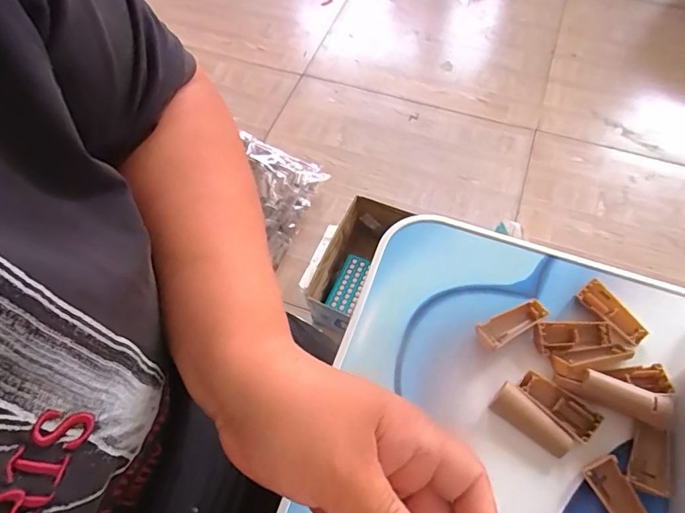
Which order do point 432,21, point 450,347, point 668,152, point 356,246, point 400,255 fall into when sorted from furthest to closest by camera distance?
point 432,21
point 668,152
point 356,246
point 400,255
point 450,347

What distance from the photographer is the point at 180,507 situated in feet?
0.86

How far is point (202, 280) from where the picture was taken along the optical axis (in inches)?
8.62

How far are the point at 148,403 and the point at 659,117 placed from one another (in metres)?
1.32

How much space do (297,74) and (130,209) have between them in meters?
1.05

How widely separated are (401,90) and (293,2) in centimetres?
45.0

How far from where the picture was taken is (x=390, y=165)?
40.82 inches

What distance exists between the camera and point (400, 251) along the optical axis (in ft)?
1.17

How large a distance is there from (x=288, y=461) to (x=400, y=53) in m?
1.25

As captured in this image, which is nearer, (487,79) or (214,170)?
(214,170)

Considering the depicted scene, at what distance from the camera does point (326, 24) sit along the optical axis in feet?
4.15

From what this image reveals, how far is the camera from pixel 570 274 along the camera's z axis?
325mm

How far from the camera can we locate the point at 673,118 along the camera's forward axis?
1.12 metres

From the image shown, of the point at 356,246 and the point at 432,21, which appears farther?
the point at 432,21

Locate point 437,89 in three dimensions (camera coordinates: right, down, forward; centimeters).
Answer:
(24.3, -42.7, 115.8)

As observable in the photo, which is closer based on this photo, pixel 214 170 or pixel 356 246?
pixel 214 170

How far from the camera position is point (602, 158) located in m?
1.05

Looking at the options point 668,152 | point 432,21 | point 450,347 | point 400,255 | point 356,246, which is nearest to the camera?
point 450,347

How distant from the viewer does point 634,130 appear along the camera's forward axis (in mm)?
1072

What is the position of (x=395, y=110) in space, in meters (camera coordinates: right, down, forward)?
(0.132, -0.361, 1.125)

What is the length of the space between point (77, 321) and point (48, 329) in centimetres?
1.0

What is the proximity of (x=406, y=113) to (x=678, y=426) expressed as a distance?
958 millimetres

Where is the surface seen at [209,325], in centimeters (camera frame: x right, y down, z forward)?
(-6.0, 3.1, 20.6)
